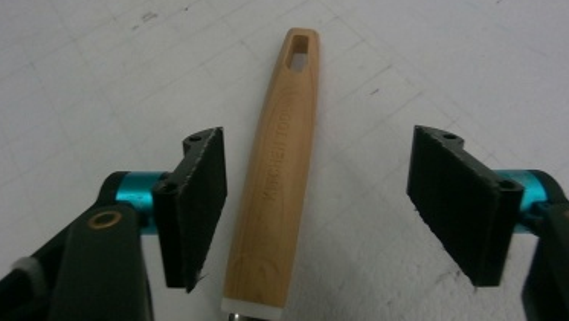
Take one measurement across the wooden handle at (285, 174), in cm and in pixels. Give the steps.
Actual size ≈ 2.2 cm
Edges: (248, 167), (306, 178)
Apparent size = √((306 − 248)² + (178 − 167)²) = 59 px
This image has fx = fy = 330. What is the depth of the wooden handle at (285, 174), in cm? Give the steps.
Distance from the camera = focal length × actual size ÷ apparent size = 330 × 2.2 ÷ 59 = 12.3 cm
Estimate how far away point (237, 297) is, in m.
0.104
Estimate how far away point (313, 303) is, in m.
0.118
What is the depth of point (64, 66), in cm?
17.1
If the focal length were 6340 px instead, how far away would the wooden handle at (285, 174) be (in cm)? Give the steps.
Distance from the camera = focal length × actual size ÷ apparent size = 6340 × 2.2 ÷ 59 = 236.4 cm
